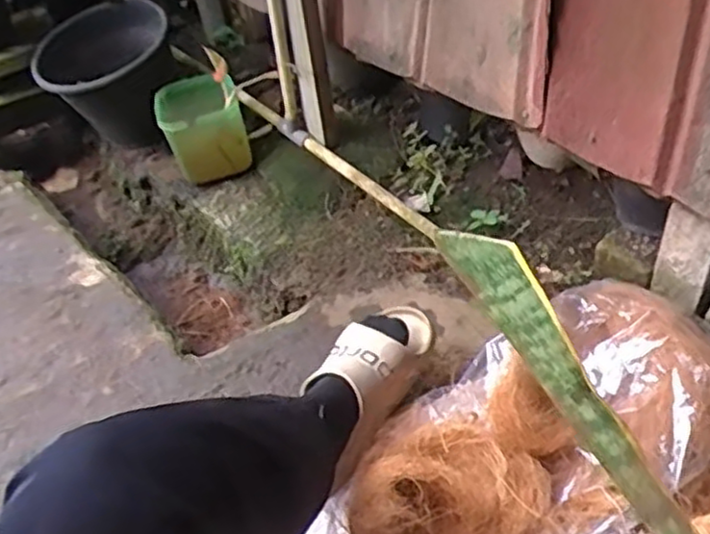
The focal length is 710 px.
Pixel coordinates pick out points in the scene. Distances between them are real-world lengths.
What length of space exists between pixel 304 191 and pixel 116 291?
0.370 m

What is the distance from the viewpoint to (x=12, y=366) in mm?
1083

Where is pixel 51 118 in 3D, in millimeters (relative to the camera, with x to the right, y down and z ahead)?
(-630, -308, 1510)

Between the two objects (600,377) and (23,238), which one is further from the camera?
(23,238)

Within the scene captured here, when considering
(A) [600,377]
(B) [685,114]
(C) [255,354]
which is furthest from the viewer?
(C) [255,354]

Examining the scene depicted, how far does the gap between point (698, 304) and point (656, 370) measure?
0.200 metres

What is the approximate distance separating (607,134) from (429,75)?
1.088 feet

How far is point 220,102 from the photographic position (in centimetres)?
130.4

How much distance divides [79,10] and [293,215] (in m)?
0.614

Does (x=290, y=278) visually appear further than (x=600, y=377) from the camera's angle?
Yes

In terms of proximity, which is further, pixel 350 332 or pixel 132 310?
pixel 132 310

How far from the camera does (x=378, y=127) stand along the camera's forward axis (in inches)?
54.82

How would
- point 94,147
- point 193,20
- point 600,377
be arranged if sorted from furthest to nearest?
point 193,20 > point 94,147 > point 600,377

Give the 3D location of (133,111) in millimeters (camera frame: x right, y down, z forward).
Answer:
(-413, -291, 1350)

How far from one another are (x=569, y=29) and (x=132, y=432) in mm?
685

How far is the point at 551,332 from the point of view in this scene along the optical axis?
29.5 cm

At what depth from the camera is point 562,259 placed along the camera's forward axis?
118.6cm

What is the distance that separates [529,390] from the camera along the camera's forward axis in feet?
2.826

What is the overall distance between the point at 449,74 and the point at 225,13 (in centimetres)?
76.3

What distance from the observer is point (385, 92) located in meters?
1.477

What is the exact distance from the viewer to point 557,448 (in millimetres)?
839

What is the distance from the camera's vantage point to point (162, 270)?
146.1 cm

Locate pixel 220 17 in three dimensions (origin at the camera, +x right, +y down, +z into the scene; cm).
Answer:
(-31.3, -58.3, 168.1)
